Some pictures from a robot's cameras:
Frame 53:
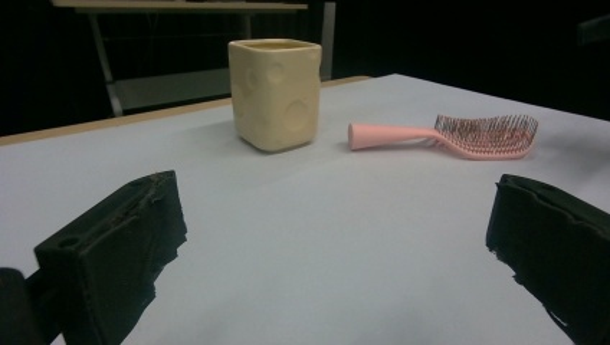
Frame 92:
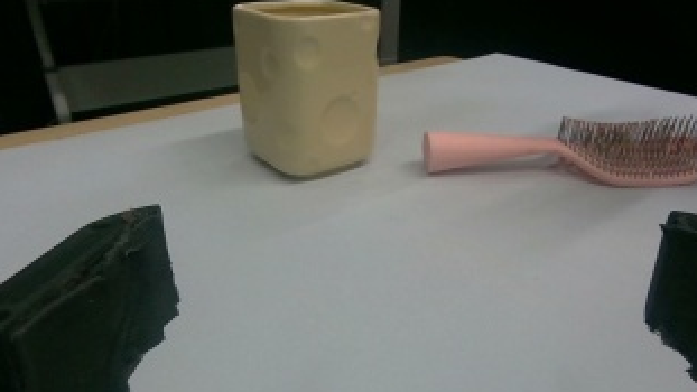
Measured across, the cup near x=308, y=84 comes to 9.9 cm.
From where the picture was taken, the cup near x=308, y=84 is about 30.8 cm away.
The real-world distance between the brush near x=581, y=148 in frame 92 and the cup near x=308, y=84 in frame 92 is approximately 20.9 cm.
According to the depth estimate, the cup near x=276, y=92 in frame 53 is 31.2 cm from the camera.
